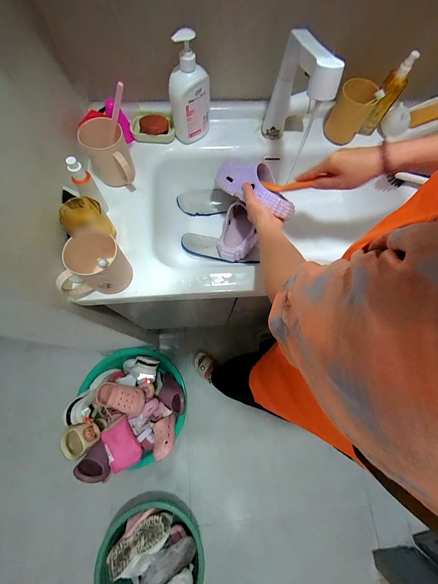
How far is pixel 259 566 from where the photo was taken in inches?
43.06

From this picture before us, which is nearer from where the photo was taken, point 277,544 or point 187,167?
point 187,167

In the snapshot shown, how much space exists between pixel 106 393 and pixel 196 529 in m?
0.776

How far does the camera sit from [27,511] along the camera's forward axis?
3.920 ft

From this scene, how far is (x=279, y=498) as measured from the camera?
1.216 metres

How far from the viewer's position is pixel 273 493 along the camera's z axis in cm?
122.1

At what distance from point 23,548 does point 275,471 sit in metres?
1.329

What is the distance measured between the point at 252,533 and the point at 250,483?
191 millimetres

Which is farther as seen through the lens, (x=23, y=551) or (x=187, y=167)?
(x=23, y=551)

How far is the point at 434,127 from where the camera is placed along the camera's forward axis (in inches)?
21.36

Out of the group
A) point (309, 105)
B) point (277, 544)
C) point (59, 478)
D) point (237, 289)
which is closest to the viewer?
point (237, 289)

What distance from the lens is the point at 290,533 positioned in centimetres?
115.9

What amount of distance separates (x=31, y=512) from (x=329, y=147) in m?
2.041

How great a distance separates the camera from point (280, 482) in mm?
1245

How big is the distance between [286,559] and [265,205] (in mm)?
1595

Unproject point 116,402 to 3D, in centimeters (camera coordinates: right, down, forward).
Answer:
(-40.4, 43.6, 92.6)

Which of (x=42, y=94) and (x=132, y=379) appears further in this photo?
(x=132, y=379)

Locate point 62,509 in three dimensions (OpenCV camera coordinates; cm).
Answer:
(-85.2, 118.7, 128.3)

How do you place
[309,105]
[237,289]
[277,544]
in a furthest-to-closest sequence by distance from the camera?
[277,544] → [309,105] → [237,289]

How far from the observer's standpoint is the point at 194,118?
0.510m

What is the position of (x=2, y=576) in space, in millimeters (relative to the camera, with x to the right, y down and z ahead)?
(-1030, 1354, 1122)

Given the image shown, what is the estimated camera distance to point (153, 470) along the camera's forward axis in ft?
3.691

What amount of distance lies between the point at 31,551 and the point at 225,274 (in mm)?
1806
